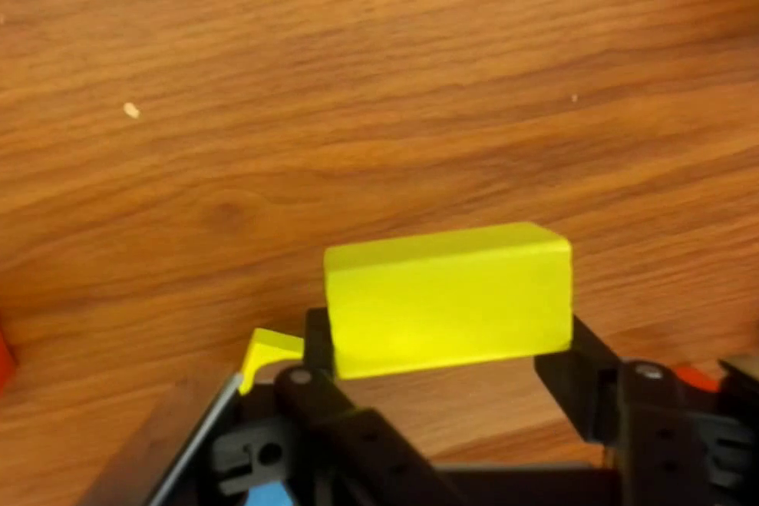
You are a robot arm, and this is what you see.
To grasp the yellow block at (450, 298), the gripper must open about 3.4 cm.
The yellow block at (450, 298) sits 13.7 cm from the camera.
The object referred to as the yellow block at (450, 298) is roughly 5.9 cm long.
